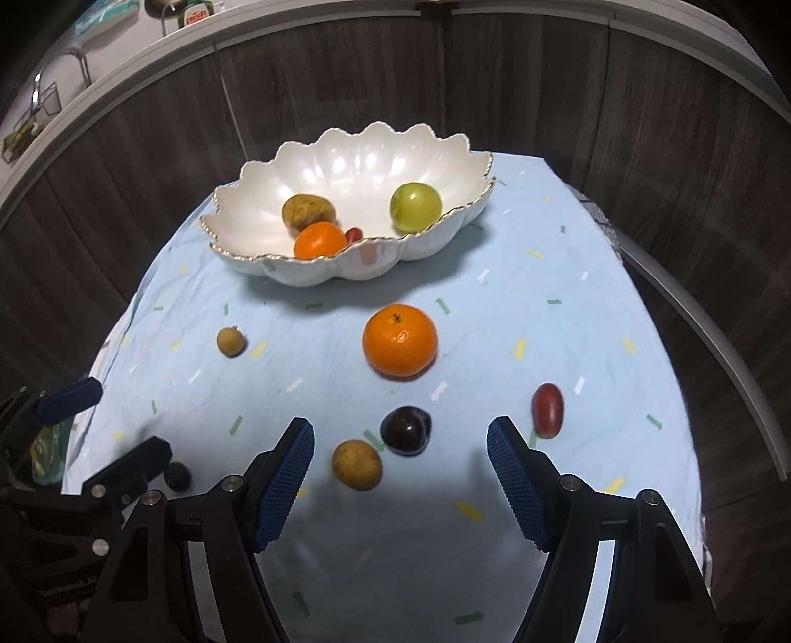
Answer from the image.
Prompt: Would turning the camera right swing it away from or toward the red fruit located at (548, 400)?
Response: toward

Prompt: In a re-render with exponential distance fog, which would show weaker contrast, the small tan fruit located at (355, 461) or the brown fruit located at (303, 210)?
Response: the brown fruit

